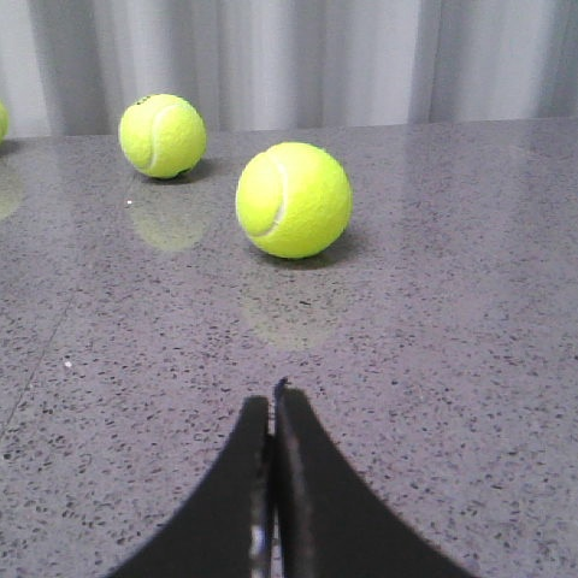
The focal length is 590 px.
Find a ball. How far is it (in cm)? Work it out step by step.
Location: (294, 189)
Opposite edges: (236, 200), (352, 200)
Size in the image = 352 - 236 = 116 px
True size ≈ 6.5 cm
Depth = focal length · true size / size in the image = 590 · 6.5 / 116 = 33.1 cm
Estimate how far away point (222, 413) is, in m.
0.230
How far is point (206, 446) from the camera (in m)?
0.215
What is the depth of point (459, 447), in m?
0.212
